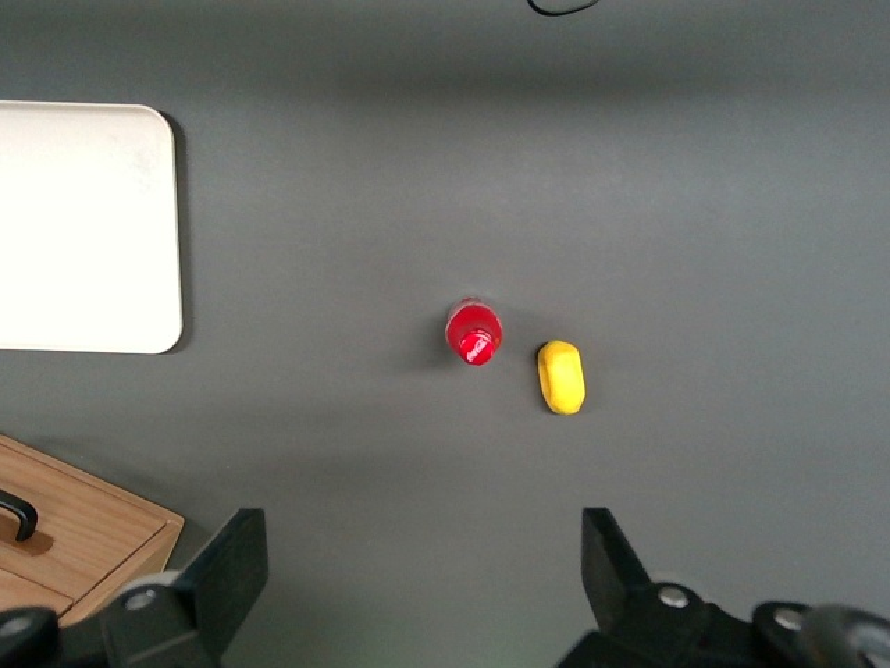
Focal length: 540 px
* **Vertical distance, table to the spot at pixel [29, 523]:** 12 centimeters.
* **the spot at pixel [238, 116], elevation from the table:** 0 centimeters.
